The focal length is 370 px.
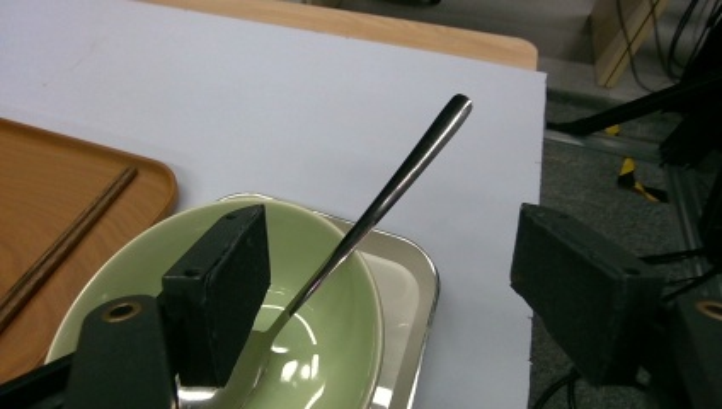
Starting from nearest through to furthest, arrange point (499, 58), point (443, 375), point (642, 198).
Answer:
1. point (443, 375)
2. point (499, 58)
3. point (642, 198)

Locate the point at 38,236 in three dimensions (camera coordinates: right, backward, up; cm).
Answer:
(-20.7, -23.5, -2.0)

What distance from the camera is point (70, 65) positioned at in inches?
14.13

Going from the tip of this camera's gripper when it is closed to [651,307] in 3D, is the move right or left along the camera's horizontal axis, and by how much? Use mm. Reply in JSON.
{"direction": "right", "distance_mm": 42}

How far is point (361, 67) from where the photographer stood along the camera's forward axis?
1.150 feet

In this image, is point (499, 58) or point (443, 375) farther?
point (499, 58)

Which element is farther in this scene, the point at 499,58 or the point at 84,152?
the point at 499,58

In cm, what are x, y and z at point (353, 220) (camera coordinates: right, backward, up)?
(-0.5, -24.4, -1.1)

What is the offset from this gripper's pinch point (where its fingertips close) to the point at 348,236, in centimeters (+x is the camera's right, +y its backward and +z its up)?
(-1.4, -4.3, -0.7)

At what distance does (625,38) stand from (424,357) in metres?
1.431

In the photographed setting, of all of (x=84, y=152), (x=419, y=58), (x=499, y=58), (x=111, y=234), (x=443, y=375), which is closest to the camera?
(x=443, y=375)

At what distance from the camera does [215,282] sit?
0.222 ft

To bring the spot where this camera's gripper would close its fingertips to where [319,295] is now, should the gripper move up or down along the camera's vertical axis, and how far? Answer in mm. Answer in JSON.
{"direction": "down", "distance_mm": 40}

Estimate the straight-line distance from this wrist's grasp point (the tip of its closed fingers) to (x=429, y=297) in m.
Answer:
0.099

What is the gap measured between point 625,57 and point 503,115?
1269 mm

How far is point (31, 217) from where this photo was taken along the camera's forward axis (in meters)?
0.244

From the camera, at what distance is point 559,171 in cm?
108.6

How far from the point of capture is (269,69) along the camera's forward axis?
35.1 centimetres

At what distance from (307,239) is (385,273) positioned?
0.215ft

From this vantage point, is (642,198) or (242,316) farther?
(642,198)

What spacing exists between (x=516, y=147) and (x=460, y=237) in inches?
3.92

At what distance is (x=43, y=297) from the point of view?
0.689ft

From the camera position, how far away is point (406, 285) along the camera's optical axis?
8.42 inches

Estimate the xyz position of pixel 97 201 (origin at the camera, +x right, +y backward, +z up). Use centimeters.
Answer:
(-17.7, -24.8, 0.2)

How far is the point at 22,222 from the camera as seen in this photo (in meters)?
0.242

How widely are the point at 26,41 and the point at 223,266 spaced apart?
0.487m
